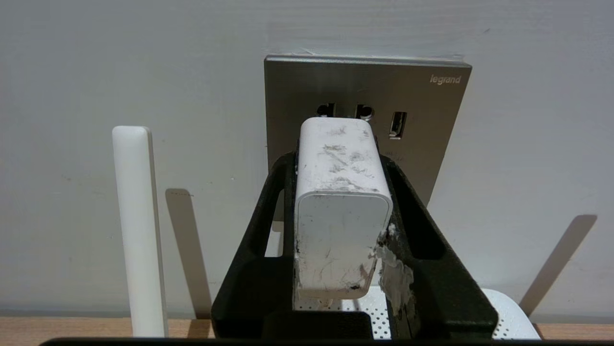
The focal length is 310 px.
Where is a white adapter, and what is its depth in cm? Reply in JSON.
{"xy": [344, 201], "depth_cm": 9.0}
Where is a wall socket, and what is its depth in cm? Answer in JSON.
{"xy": [399, 92], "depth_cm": 12.8}
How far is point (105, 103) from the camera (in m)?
0.14
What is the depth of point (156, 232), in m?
0.12
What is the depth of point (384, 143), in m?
0.14
